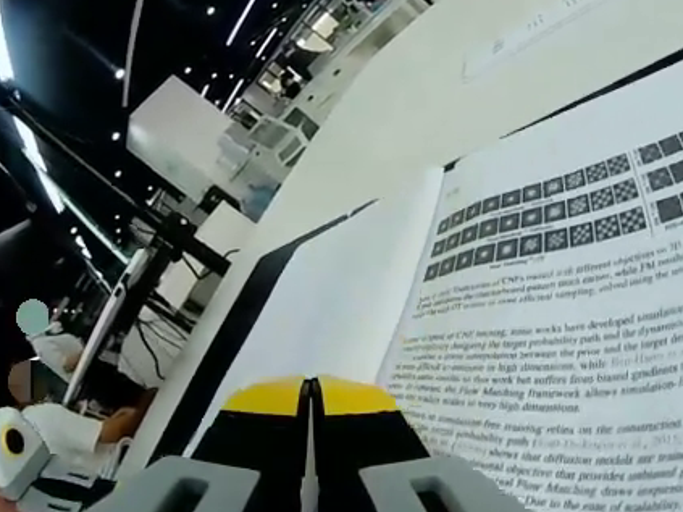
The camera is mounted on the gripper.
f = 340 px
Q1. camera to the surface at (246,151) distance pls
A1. The surface at (246,151) lies at roughly 347 cm from the camera.

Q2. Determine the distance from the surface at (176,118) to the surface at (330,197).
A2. distance from the surface at (176,118) to the surface at (330,197) is roughly 455 cm

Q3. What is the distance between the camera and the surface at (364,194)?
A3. The range from the camera to the surface at (364,194) is 28 cm.

